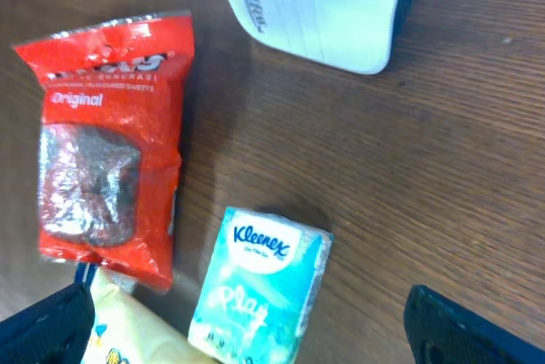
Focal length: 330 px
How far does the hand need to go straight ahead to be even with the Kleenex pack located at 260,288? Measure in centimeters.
About 4.6 cm.
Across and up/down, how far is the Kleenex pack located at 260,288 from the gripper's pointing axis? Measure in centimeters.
0.6 cm right, then 3.7 cm down.
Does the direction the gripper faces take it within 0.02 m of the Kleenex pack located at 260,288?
No.
